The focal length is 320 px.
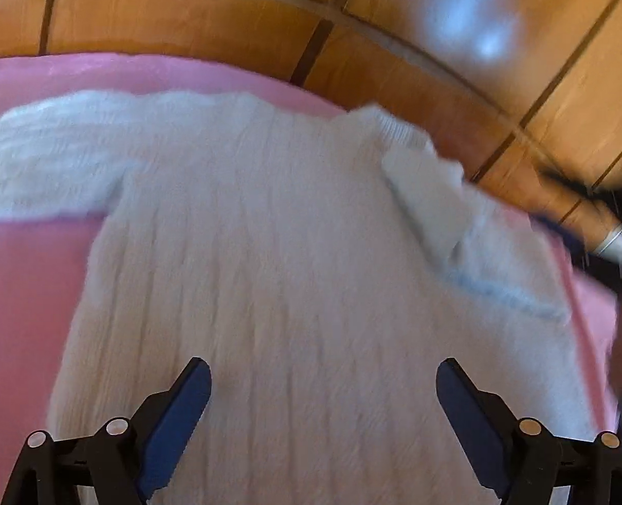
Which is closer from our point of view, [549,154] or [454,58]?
[454,58]

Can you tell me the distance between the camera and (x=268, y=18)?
316 mm

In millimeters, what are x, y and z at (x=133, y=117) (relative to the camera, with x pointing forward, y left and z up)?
(204, 139, 108)

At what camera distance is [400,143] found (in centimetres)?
33.0

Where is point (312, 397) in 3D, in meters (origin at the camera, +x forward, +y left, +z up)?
(0.132, 0.000, -0.065)

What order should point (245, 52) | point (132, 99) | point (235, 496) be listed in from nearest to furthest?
1. point (235, 496)
2. point (132, 99)
3. point (245, 52)

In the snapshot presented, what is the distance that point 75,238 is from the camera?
133 mm

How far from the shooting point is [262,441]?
11.1cm

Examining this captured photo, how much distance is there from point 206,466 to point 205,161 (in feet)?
0.611

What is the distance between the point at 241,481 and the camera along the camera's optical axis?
0.315 feet

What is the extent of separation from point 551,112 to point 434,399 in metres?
0.609

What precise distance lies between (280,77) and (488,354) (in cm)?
40.0

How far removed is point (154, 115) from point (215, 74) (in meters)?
0.138

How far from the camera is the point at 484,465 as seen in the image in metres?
0.062

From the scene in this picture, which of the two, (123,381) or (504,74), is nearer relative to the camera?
(123,381)

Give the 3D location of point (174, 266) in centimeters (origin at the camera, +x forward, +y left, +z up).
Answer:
(14.9, 6.9, -0.6)

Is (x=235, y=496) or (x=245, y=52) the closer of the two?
(x=235, y=496)

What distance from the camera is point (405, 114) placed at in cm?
44.0

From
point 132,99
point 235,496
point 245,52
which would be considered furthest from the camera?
point 245,52

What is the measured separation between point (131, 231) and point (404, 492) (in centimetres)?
19.1

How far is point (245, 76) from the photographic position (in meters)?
0.335

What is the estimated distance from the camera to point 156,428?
67 mm

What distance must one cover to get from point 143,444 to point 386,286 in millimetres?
169
